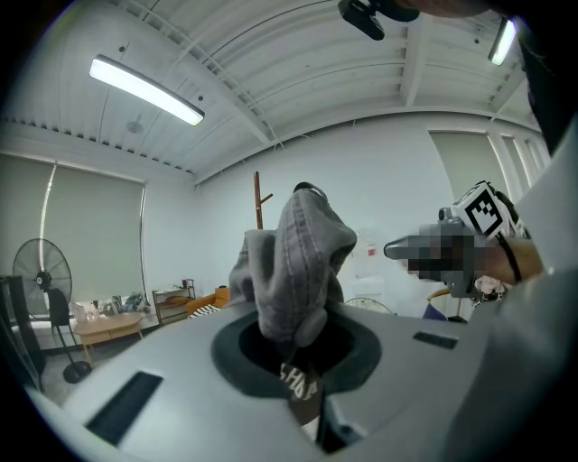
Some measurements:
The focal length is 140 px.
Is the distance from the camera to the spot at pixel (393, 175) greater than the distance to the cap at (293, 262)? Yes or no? yes
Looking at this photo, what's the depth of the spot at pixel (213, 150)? roughly 184cm
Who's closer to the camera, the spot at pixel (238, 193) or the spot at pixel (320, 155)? the spot at pixel (320, 155)
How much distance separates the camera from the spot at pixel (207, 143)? roughly 165cm
